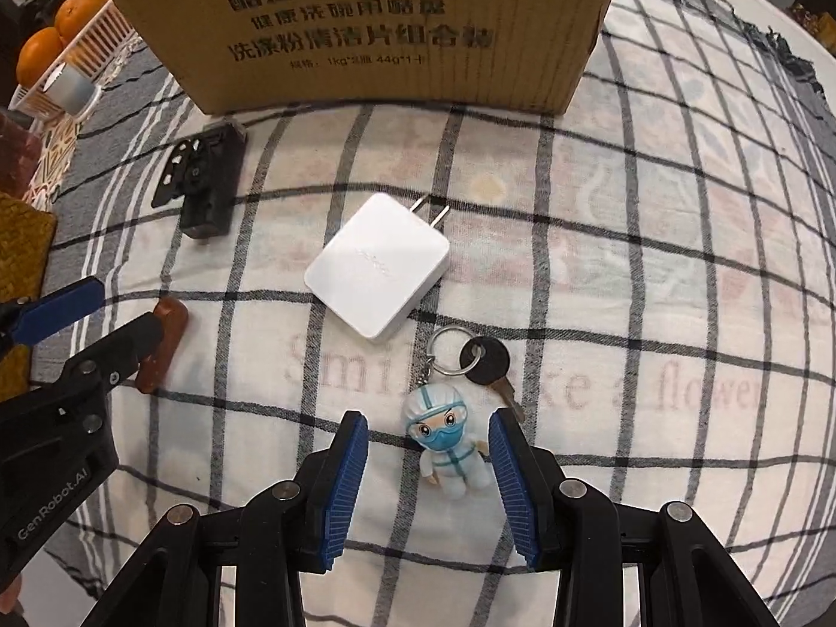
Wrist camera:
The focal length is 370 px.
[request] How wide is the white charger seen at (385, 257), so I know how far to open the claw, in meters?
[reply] roughly 0.053 m
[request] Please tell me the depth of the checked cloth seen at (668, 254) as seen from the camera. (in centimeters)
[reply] roughly 16.5 cm
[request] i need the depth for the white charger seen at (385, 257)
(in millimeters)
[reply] roughly 150 mm
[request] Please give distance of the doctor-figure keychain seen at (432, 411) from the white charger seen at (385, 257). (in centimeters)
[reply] roughly 6.5 cm
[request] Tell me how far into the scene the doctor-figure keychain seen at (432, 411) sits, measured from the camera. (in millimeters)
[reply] roughly 138 mm
